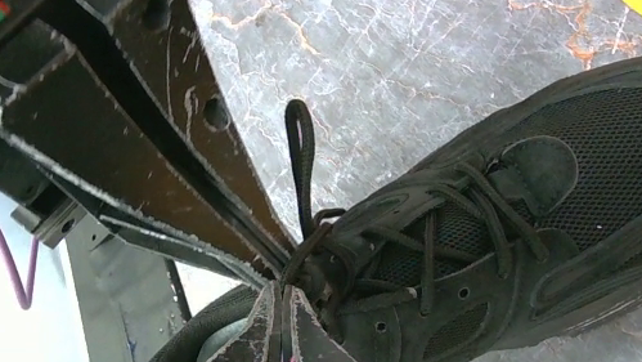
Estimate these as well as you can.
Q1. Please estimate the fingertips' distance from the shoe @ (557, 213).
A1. Distance from the claw tips to the shoe @ (557, 213) is estimated at 0.103m.

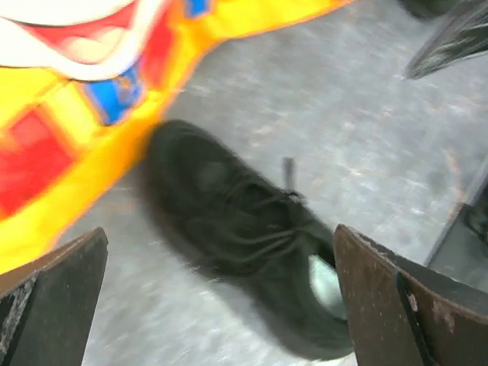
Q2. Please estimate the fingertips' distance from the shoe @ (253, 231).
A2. Distance from the claw tips to the shoe @ (253, 231) is estimated at 0.193m.

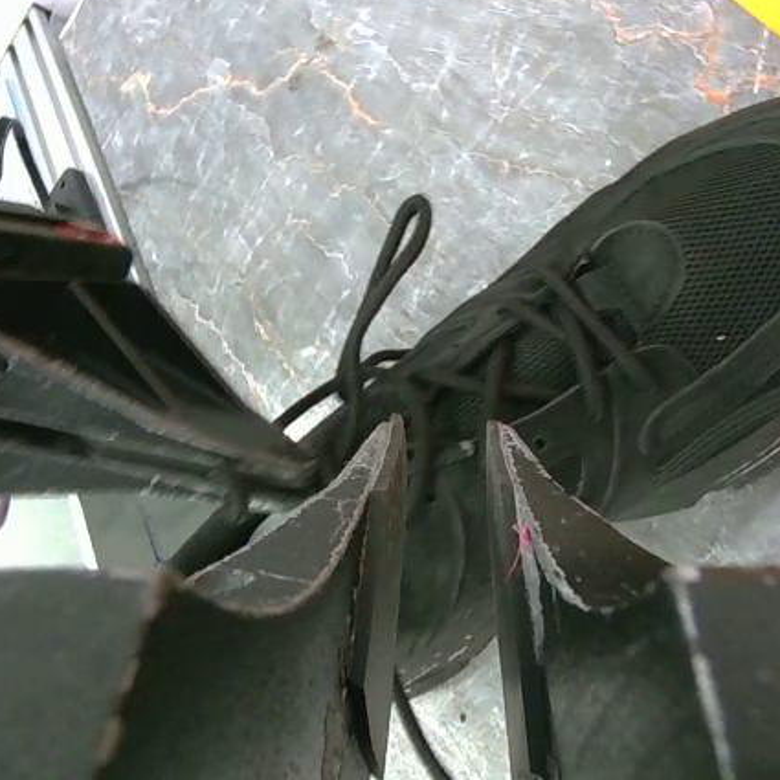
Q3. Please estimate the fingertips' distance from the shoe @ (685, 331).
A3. Distance from the claw tips to the shoe @ (685, 331) is estimated at 0.072m.

